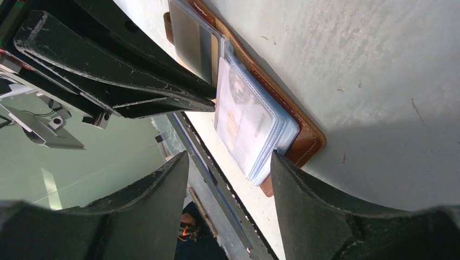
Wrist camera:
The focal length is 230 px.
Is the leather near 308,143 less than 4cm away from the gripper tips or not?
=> nope
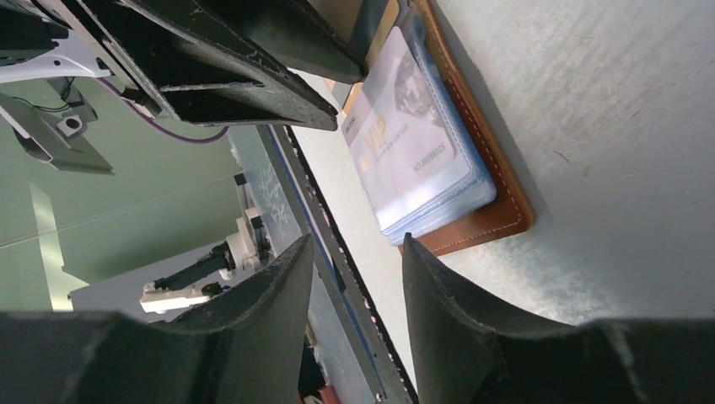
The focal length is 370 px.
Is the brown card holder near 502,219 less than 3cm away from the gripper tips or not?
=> nope
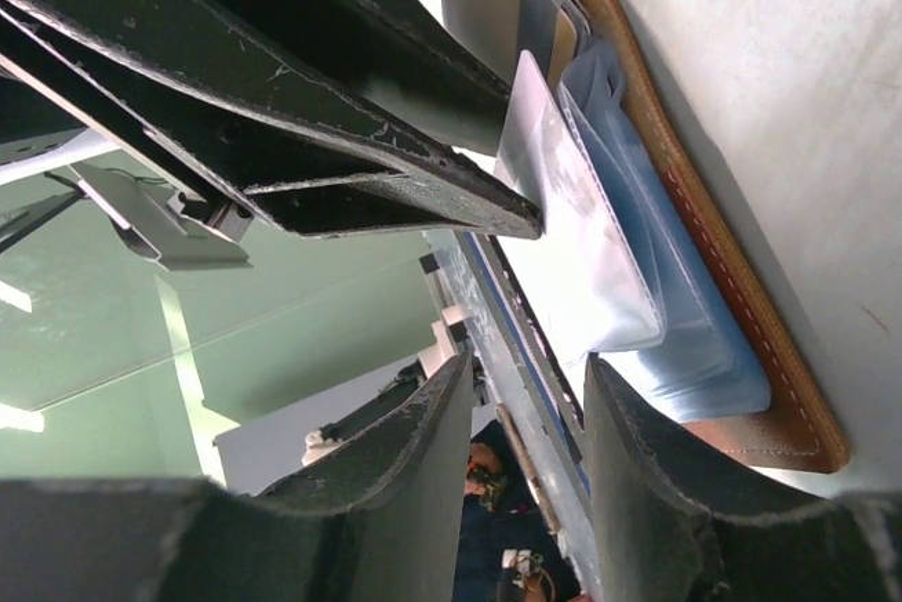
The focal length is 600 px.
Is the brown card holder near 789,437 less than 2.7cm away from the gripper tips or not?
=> nope
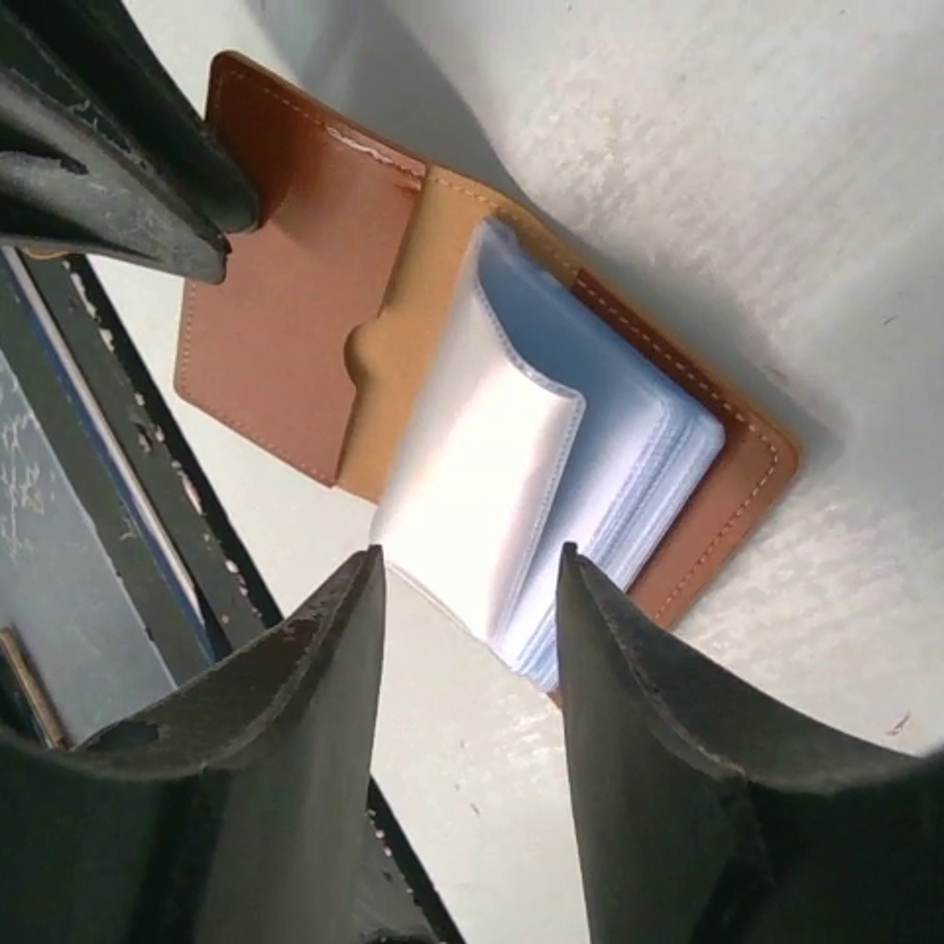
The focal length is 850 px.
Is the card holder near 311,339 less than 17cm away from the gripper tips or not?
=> yep
